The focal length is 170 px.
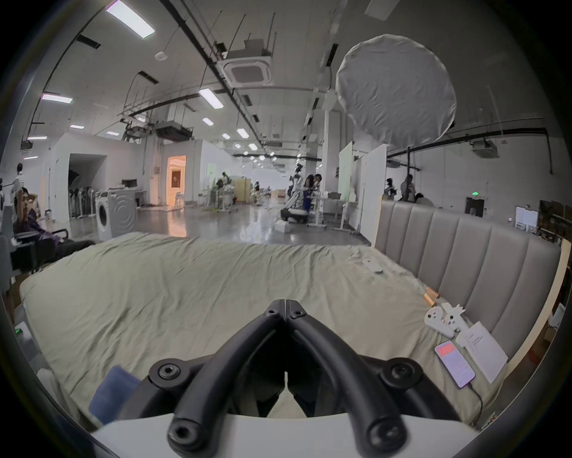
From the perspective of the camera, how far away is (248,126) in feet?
21.683

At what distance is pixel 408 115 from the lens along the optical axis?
2.437 feet

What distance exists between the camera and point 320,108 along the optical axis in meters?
5.662

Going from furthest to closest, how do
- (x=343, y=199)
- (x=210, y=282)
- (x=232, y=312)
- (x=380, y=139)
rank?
(x=343, y=199)
(x=380, y=139)
(x=210, y=282)
(x=232, y=312)

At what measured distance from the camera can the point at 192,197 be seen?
6440 mm

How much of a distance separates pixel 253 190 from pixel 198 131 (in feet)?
13.101

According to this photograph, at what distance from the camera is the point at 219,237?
2.895 meters

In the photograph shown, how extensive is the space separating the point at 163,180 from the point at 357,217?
781.8 centimetres

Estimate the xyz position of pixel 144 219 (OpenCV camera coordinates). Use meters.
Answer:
(-4.173, -0.303, 3.814)

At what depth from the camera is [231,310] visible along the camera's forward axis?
44.2cm

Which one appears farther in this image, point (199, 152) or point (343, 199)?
point (199, 152)

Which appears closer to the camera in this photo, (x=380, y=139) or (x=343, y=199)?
(x=380, y=139)

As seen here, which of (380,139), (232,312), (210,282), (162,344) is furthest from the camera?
(380,139)

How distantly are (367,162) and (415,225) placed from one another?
9.520 ft

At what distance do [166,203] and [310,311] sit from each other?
7.868m

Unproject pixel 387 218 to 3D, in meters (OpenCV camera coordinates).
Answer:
(0.637, -0.071, 0.947)

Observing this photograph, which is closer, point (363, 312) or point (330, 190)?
point (363, 312)

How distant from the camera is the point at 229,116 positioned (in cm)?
624.2

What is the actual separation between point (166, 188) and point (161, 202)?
2.198 ft

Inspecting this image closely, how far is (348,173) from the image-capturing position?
12.249ft

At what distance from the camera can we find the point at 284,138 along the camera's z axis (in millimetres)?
7470

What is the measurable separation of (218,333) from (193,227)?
3613mm

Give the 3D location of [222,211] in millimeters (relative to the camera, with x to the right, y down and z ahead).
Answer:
(-2171, -615, 5472)
